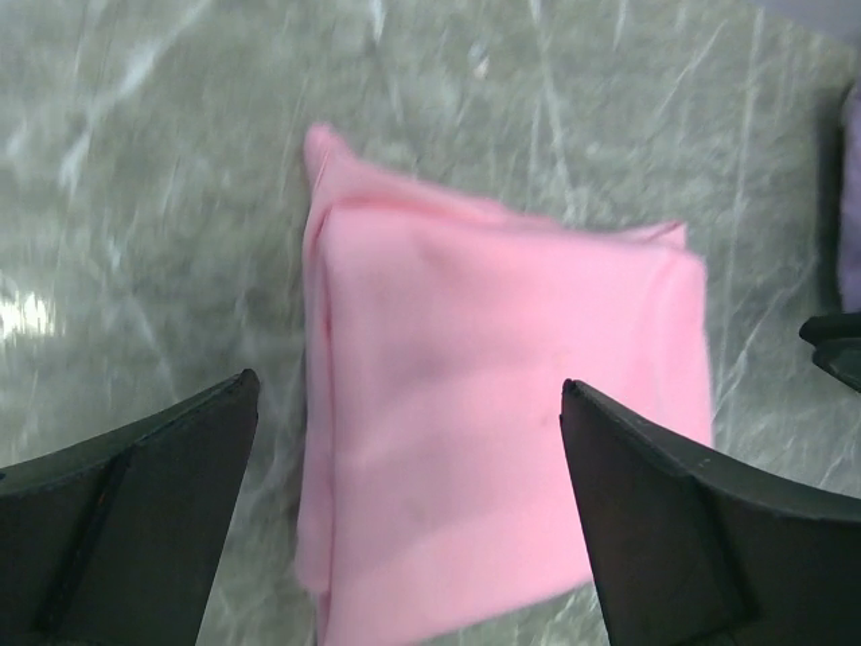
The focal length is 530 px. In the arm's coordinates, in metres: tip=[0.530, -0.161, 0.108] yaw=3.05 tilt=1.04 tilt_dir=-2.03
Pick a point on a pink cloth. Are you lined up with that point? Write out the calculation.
Pink cloth: pixel (455, 308)
Where the gripper would land if it went straight down: (325, 378)
Error right in the picture ≈ 0.059 m
Error up in the picture ≈ 0.031 m
Picture right, in the arm's axes = (cos(yaw), sin(yaw)) = (cos(3.05), sin(3.05)) = (-0.996, 0.091)
Picture up, in the arm's axes = (-sin(yaw), cos(yaw)) = (-0.091, -0.996)
Move = error right × picture right + error up × picture up = 0.059 × (-0.996, 0.091) + 0.031 × (-0.091, -0.996) = (-0.062, -0.026) m
New position = tip + move = (0.530, -0.161) + (-0.062, -0.026) = (0.468, -0.187) m
Distance to move = √((-0.062)² + (-0.026)²) = 0.067 m
Lined up (within 0.02 m)? 0.067 ≥ 0.02, so no
